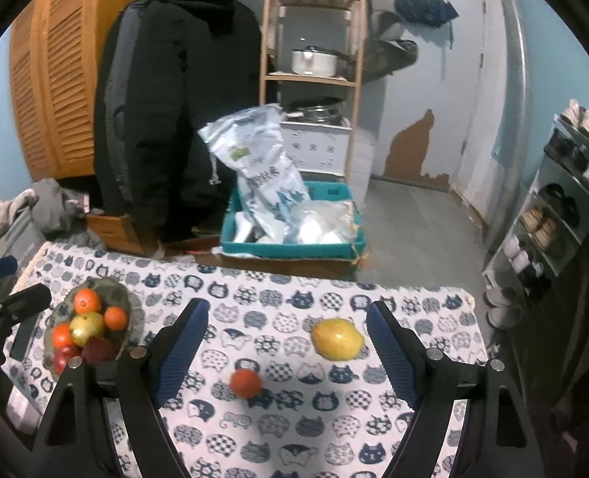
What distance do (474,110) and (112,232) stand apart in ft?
7.296

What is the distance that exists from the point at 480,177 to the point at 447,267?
2.641 ft

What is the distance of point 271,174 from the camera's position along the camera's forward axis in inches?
24.67

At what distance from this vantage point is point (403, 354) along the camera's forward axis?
74mm

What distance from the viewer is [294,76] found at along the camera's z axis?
60.9 cm

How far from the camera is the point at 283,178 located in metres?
0.658

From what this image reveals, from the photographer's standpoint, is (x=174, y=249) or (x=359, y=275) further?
(x=359, y=275)

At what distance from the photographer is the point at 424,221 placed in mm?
1282

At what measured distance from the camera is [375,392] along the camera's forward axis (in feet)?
0.995

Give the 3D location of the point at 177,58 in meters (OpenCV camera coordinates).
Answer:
(-0.287, -0.454, 0.429)

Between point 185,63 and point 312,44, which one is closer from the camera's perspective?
point 185,63

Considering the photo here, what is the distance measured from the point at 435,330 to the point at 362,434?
0.228 meters

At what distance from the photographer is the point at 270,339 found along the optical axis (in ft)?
1.216

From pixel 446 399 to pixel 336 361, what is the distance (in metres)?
0.332

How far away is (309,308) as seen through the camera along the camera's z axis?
1.343 feet

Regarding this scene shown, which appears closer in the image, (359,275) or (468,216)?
(359,275)

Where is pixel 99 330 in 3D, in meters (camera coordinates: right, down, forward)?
(-0.337, 0.158, 0.297)
